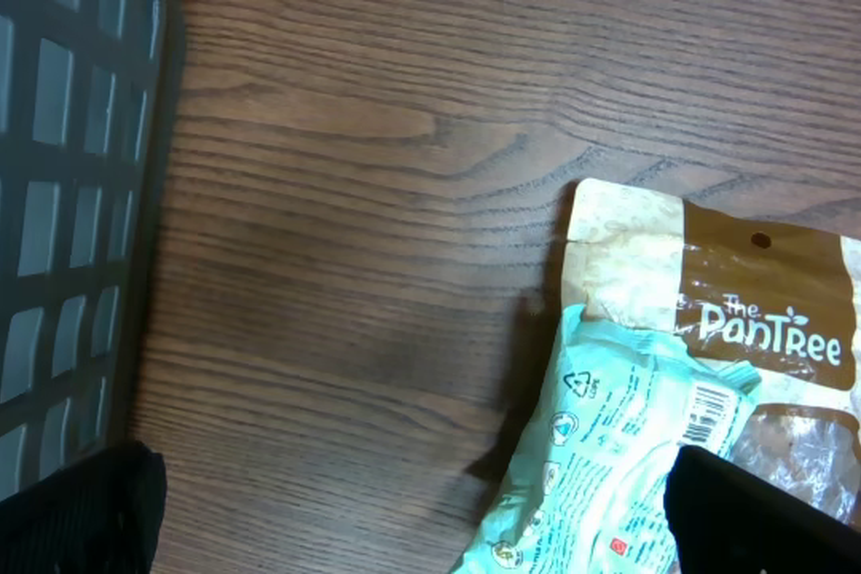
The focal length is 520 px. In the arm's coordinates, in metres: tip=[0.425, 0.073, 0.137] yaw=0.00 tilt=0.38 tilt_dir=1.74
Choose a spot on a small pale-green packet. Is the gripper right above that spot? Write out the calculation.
Small pale-green packet: at (633, 404)
Going straight down, the gripper lands at: (422, 335)
Error right in the image: about 0.076 m
Error up in the image: about -0.014 m
Image right, in the arm's axes = (cos(yaw), sin(yaw)) = (cos(0.00), sin(0.00)) = (1.000, 0.000)
Image up, in the arm's axes = (-sin(yaw), cos(yaw)) = (0.000, 1.000)
Move = error right * image right + error up * image up = 0.076 * (1.000, 0.000) + (-0.014) * (0.000, 1.000) = (0.076, -0.014) m
New position = tip + move = (0.425, 0.073) + (0.076, -0.014) = (0.501, 0.059) m
Distance to move = sqrt(0.076^2 + (-0.014)^2) = 0.077 m
Lined up (within 0.02 m)? 0.077 >= 0.02, so no
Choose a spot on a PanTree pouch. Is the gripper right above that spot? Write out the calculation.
PanTree pouch: at (778, 295)
Going straight down, the gripper lands at: (422, 335)
Error right in the image: about 0.137 m
Error up in the image: about 0.023 m
Image right, in the arm's axes = (cos(yaw), sin(yaw)) = (cos(0.00), sin(0.00)) = (1.000, 0.000)
Image up, in the arm's axes = (-sin(yaw), cos(yaw)) = (0.000, 1.000)
Move = error right * image right + error up * image up = 0.137 * (1.000, 0.000) + 0.023 * (0.000, 1.000) = (0.137, 0.023) m
New position = tip + move = (0.425, 0.073) + (0.137, 0.023) = (0.562, 0.096) m
Distance to move = sqrt(0.137^2 + 0.023^2) = 0.139 m
Lined up (within 0.02 m)? 0.139 >= 0.02, so no
